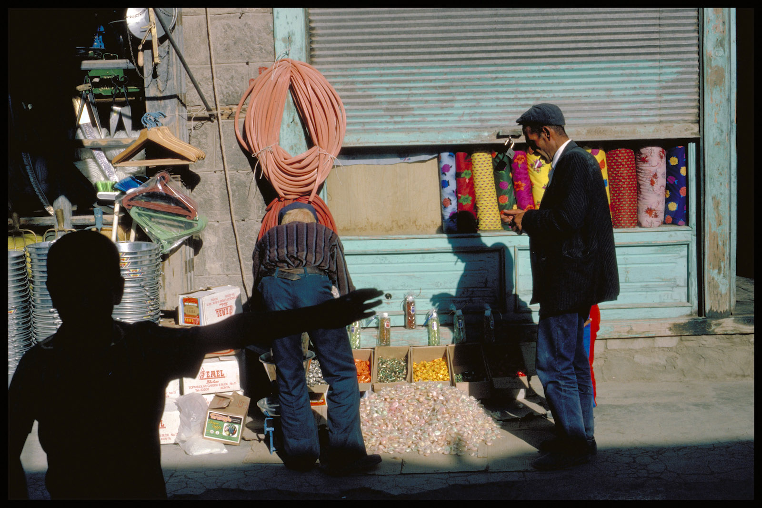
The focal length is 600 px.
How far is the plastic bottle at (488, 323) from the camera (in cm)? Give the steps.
Endpoints: (487, 304), (489, 343)
Physical size ≈ 35.9 cm
Size in the image = sqrt((489 - 487)^2 + (343 - 304)^2) = 39 px
Distance from the camera = focal length * physical size / size in the image = 600 * 35.9 / 39 = 552.3 cm
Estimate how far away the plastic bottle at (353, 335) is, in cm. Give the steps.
Endpoints: (353, 322), (358, 349)
Physical size ≈ 25.7 cm
Size in the image = sqrt((358 - 353)^2 + (349 - 322)^2) = 27 px
Distance from the camera = focal length * physical size / size in the image = 600 * 25.7 / 27 = 571.1 cm
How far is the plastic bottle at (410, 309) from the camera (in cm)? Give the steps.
Endpoints: (409, 293), (410, 329)
Physical size ≈ 34.0 cm
Size in the image = sqrt((410 - 409)^2 + (329 - 293)^2) = 36 px
Distance from the camera = focal length * physical size / size in the image = 600 * 34.0 / 36 = 566.7 cm
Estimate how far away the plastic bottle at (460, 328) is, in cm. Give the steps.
Endpoints: (459, 309), (459, 343)
Physical size ≈ 32.1 cm
Size in the image = 343 - 309 = 34 px
Distance from the camera = focal length * physical size / size in the image = 600 * 32.1 / 34 = 566.5 cm
